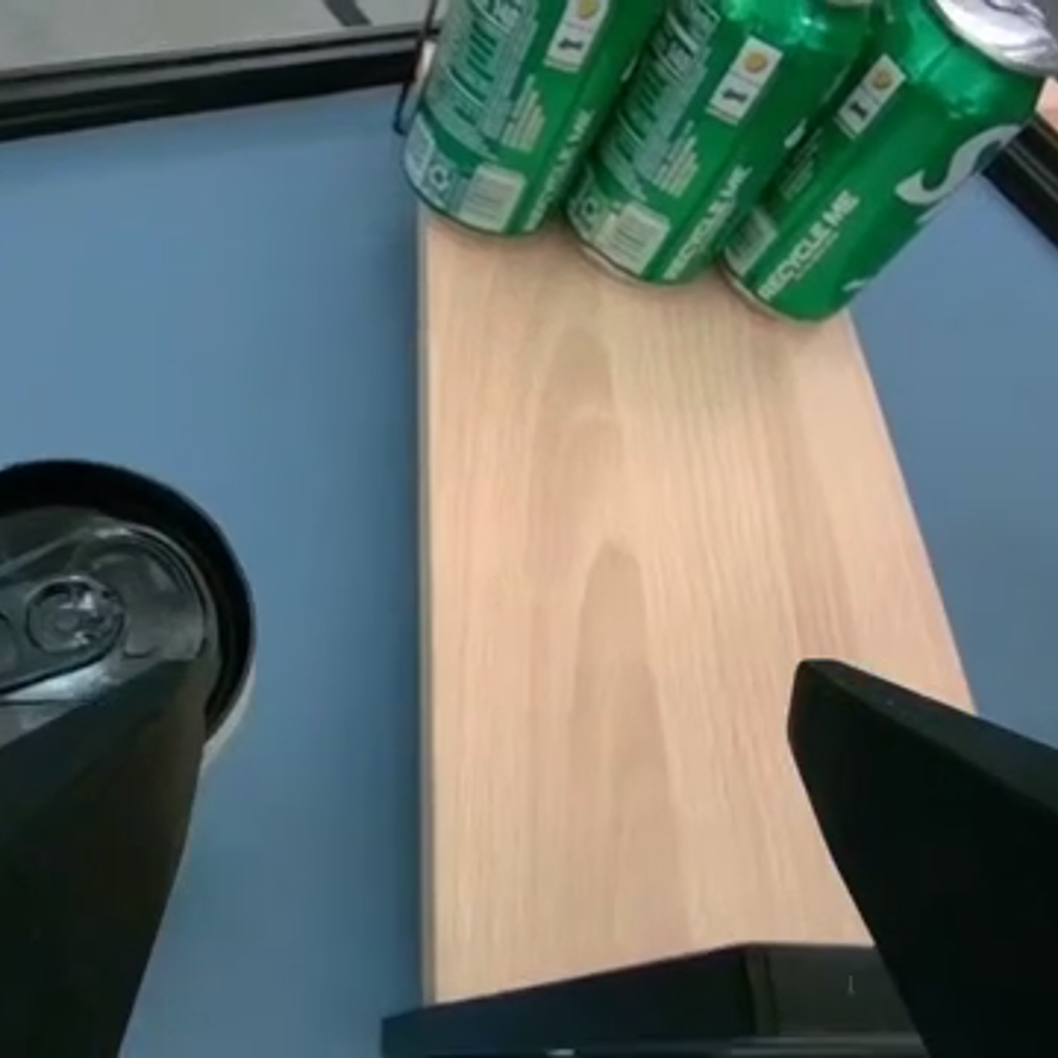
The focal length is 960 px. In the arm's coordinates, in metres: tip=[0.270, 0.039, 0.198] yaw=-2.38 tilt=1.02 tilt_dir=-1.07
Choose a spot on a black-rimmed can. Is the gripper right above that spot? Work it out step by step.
Black-rimmed can: pixel (51, 624)
Going straight down, the gripper lands at: (186, 987)
Error right in the picture ≈ -0.051 m
Error up in the picture ≈ 0.021 m
Picture right, in the arm's axes = (cos(yaw), sin(yaw)) = (cos(-2.38), sin(-2.38)) = (-0.724, -0.690)
Picture up, in the arm's axes = (-sin(yaw), cos(yaw)) = (0.690, -0.724)
Move = error right × picture right + error up × picture up = -0.051 × (-0.724, -0.690) + 0.021 × (0.690, -0.724) = (0.051, 0.020) m
New position = tip + move = (0.270, 0.039) + (0.051, 0.020) = (0.321, 0.059) m
Distance to move = √(0.051² + 0.020²) = 0.055 m
Lined up (within 0.02 m)? 0.055 ≥ 0.02, so no
